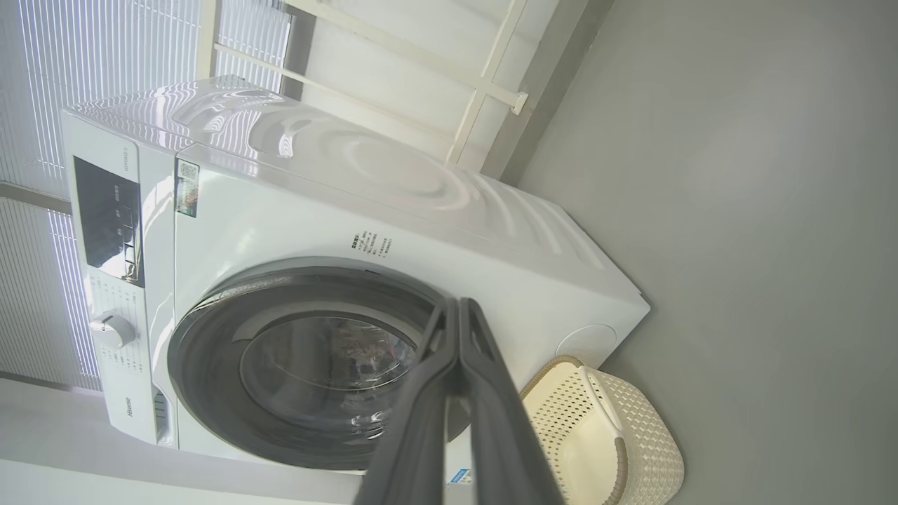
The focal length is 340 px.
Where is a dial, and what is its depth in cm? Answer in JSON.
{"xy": [112, 330], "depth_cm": 47.1}
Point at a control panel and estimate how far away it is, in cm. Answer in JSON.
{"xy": [109, 224], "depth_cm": 40.6}
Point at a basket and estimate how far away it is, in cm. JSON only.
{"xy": [631, 449], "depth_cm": 40.9}
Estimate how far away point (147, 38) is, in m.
1.088
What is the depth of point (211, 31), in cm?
92.0
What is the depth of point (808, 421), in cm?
35.1
